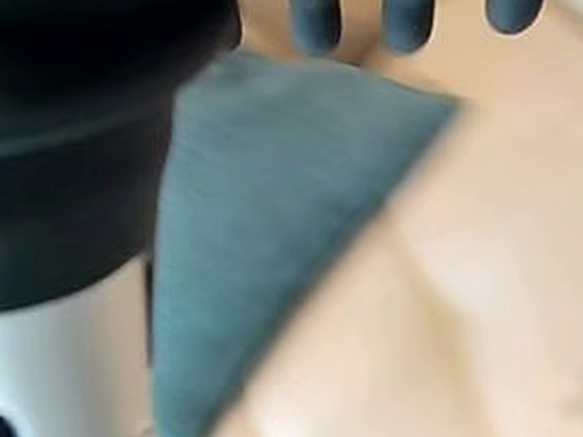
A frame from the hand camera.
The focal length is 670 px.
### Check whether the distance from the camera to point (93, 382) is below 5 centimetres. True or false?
false

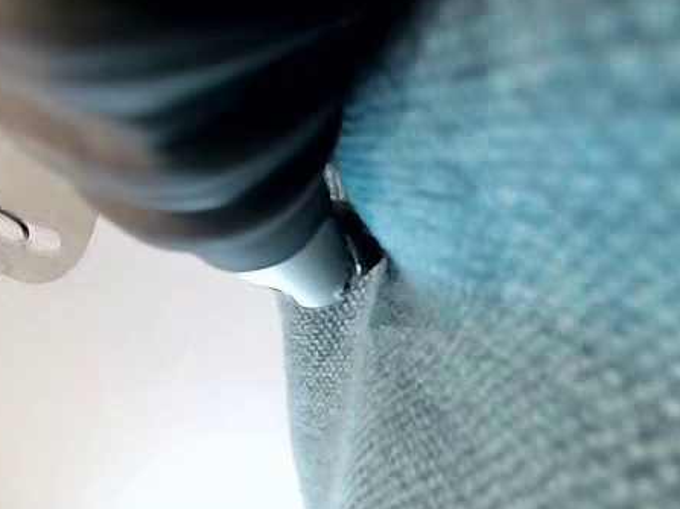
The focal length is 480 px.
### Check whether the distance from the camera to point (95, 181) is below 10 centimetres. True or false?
true

